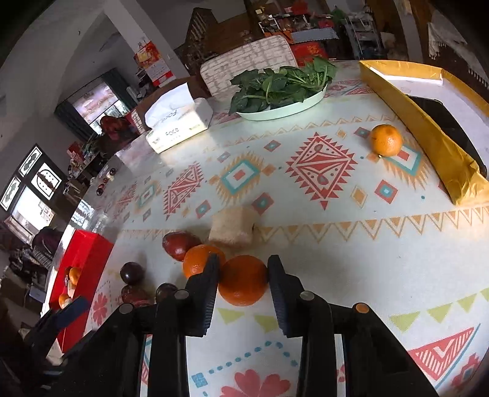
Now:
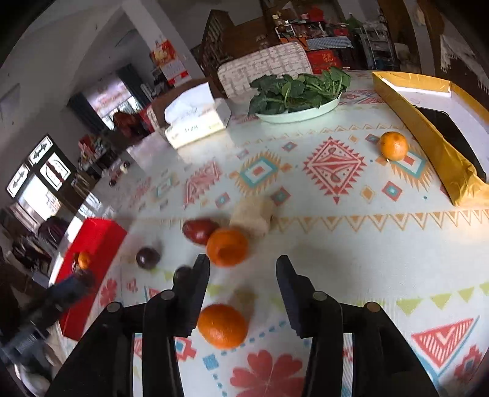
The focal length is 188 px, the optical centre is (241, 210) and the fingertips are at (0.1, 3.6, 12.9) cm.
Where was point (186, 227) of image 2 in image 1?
[165, 242]
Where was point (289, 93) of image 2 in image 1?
[270, 87]
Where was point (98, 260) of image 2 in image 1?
[87, 275]
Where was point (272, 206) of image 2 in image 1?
[254, 215]
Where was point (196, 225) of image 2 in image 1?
[175, 239]
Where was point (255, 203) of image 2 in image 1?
[235, 213]
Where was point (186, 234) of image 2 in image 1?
[166, 249]
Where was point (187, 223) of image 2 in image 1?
[166, 238]
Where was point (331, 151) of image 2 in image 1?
[318, 149]
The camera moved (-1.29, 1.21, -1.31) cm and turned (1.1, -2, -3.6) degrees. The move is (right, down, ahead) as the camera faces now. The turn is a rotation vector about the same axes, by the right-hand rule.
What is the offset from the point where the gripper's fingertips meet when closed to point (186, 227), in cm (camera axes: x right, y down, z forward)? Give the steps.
In image 1: (165, 242)
Lens distortion: too large to triangulate
Depth by eye ≈ 17.7 cm
Right of the camera ≈ -5.4 cm
Down from the camera ≈ 1.7 cm
Offset = (right, down, depth) − fingertips = (-5.4, 1.7, 17.7) − (0.1, 3.6, 12.9) = (-5.5, -1.9, 4.8) cm
Between the fingers? no
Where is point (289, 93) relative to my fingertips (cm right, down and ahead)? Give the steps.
In image 1: (270, 87)
Lens distortion: too large to triangulate
Depth by eye ≈ 24.4 cm
Right of the camera ≈ 7.5 cm
Down from the camera ≈ -18.3 cm
Offset = (right, down, depth) − fingertips = (7.5, -18.3, 24.4) − (0.1, 3.6, 12.9) = (7.4, -21.9, 11.5) cm
Between the fingers? no
